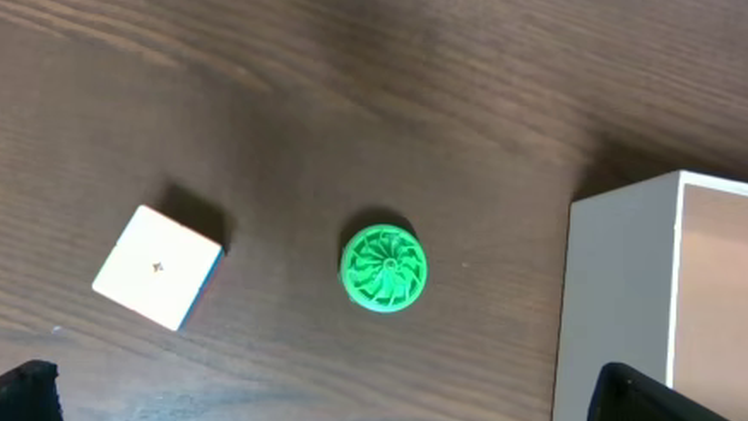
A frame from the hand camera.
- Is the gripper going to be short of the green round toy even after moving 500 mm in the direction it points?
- No.
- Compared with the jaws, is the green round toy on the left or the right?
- Right.
